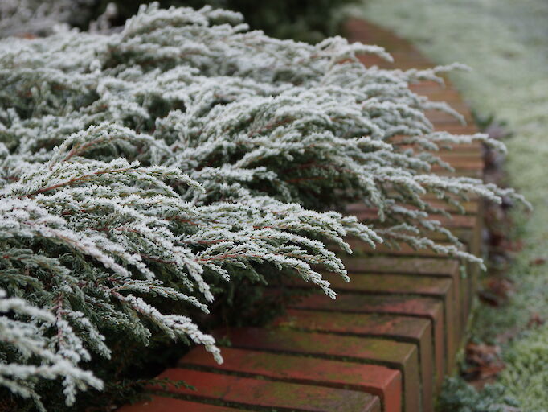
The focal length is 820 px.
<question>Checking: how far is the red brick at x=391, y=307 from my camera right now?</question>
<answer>109.7 centimeters</answer>
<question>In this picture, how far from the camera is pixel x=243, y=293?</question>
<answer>109.3 centimeters</answer>
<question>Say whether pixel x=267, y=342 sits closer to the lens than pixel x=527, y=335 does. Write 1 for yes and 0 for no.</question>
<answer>1</answer>
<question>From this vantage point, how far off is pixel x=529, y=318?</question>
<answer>127.2 centimeters</answer>
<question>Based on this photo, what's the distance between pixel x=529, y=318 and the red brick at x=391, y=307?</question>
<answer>30.5 centimeters</answer>
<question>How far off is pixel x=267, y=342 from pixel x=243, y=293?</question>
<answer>7.7 centimeters</answer>
